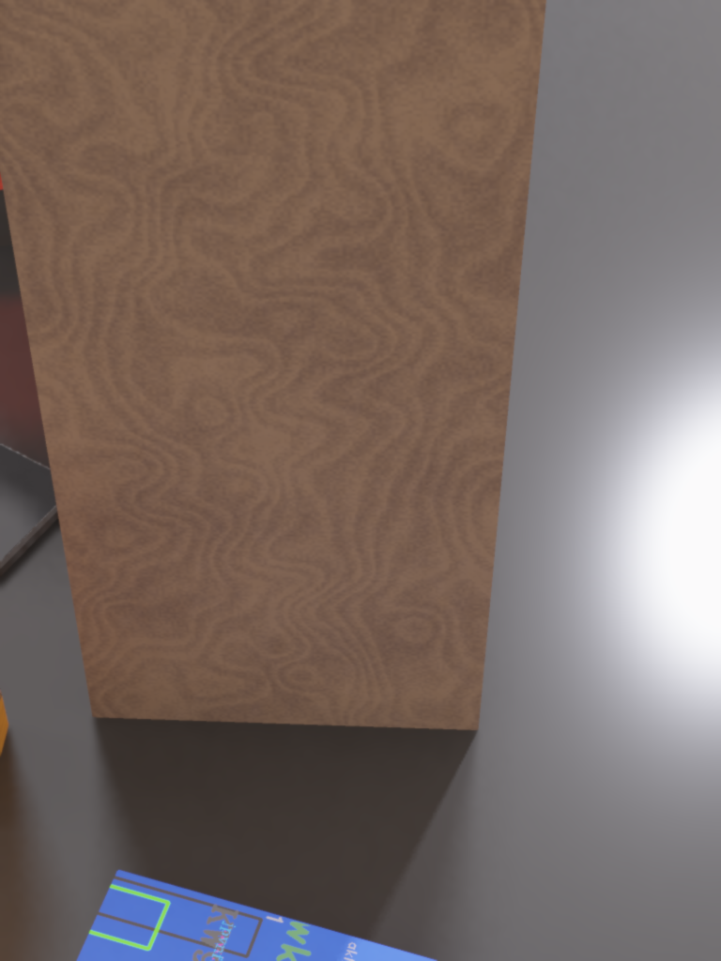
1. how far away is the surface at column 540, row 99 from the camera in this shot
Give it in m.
about 1.161 meters
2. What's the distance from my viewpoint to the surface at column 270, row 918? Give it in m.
about 0.757 meters
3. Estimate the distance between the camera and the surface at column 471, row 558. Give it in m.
about 0.761 meters
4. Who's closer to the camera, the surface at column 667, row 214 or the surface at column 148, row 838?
the surface at column 148, row 838
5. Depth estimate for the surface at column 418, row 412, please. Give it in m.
about 0.700 meters
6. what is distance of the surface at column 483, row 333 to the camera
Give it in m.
about 0.669 meters
